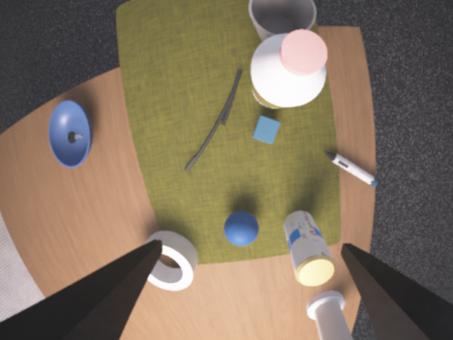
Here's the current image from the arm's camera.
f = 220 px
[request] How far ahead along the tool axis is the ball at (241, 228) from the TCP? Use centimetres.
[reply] 18.6 centimetres
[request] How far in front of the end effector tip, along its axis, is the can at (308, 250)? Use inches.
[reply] 4.9 inches
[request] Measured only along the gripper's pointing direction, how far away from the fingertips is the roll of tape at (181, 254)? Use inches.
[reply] 7.7 inches
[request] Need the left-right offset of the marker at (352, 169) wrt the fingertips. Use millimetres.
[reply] 162 millimetres to the right
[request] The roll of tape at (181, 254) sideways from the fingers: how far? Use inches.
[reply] 4.8 inches to the left
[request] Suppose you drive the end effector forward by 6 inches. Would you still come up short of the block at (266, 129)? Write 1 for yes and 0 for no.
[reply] 1
